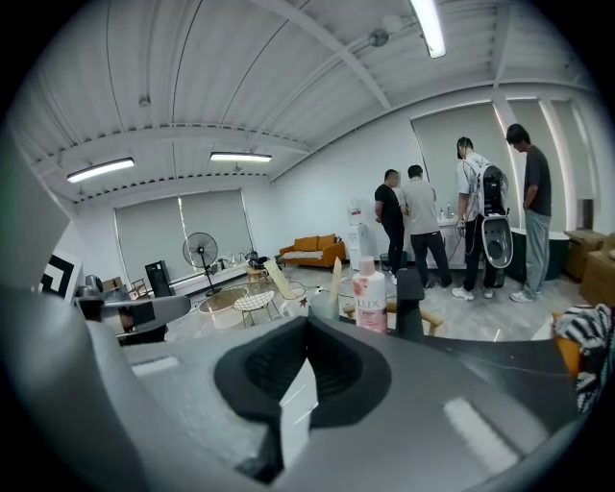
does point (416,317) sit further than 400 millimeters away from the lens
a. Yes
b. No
b.
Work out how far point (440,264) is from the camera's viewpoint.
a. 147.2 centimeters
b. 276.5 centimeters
a.
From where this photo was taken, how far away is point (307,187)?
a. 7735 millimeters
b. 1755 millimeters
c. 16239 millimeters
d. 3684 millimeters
d.
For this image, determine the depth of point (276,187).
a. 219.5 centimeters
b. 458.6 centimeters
b.
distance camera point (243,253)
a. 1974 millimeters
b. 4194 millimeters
b.
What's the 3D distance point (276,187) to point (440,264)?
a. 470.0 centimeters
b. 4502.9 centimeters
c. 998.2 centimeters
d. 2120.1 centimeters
a.
